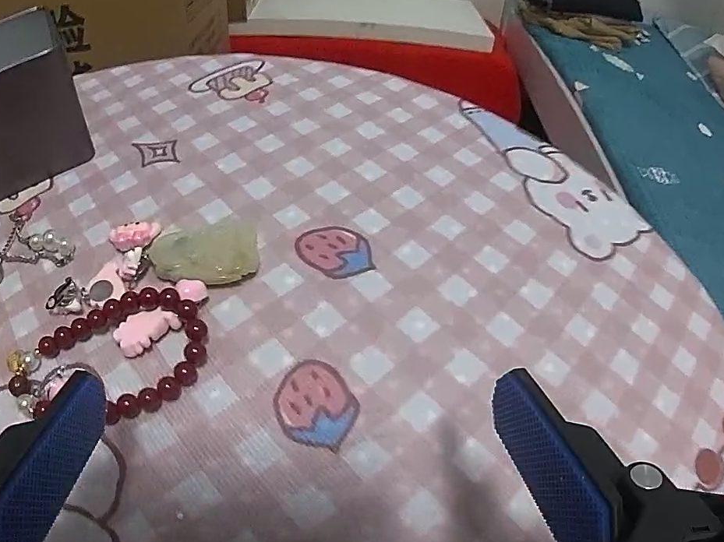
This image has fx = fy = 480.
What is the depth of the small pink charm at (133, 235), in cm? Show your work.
True size: about 2.2 cm
Opposite edges: (111, 242), (161, 228)
Size in pixels = sqrt((161 - 111)^2 + (242 - 228)^2) = 52 px
Distance = focal length * true size / size in pixels = 480 * 2.2 / 52 = 20.3 cm
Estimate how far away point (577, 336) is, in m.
0.17
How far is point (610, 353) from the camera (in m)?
0.16
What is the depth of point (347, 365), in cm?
16.2
